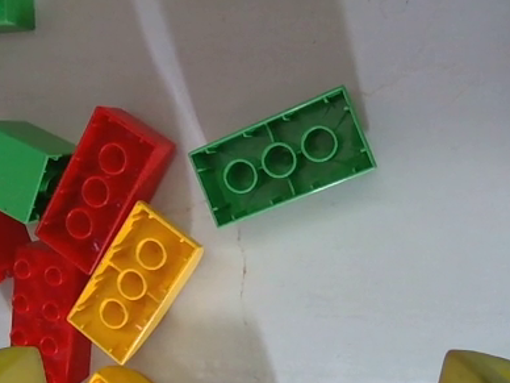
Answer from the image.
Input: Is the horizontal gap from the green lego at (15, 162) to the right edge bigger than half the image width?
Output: yes
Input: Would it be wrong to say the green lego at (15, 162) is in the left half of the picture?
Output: no
